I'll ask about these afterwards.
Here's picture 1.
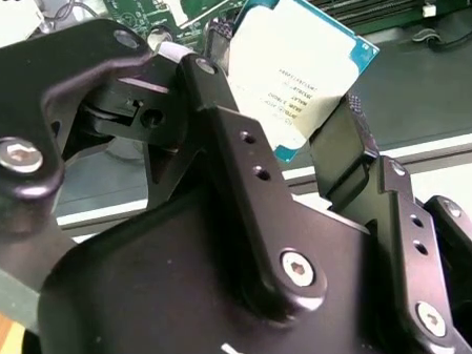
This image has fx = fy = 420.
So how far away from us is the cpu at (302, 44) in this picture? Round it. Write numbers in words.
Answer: fourteen centimetres
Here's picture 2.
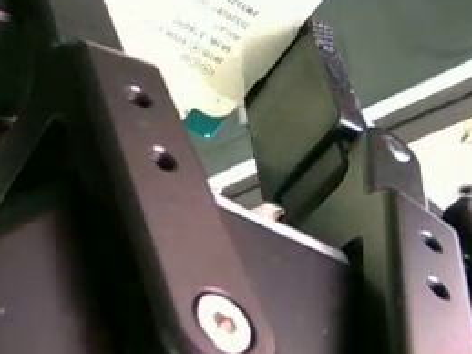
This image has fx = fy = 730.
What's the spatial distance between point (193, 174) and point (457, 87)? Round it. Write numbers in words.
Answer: sixteen centimetres
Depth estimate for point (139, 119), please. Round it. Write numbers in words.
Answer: eight centimetres
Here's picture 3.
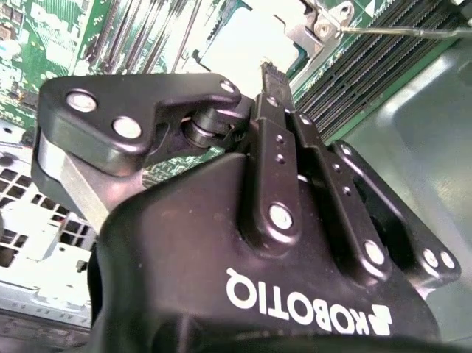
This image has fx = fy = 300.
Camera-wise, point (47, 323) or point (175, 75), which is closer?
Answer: point (175, 75)
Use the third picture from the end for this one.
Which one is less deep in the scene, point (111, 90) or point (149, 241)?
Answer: point (149, 241)
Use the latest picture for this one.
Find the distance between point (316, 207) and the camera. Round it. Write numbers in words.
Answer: eight centimetres
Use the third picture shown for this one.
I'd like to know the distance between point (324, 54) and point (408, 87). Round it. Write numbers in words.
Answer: six centimetres
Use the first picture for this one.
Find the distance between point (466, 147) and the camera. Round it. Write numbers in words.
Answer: twenty-one centimetres
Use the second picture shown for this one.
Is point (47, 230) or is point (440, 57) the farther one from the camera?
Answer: point (440, 57)
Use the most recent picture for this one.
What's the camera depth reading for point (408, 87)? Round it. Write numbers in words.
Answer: eighteen centimetres
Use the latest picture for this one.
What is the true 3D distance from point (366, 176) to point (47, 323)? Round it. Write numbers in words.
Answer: thirty centimetres
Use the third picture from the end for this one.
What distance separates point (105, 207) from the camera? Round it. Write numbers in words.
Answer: twenty-six centimetres
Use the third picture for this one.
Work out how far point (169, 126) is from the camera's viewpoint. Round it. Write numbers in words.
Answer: ten centimetres
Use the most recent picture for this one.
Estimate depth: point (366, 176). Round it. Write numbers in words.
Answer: ten centimetres
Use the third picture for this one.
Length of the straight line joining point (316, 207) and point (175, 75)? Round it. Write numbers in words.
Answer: six centimetres
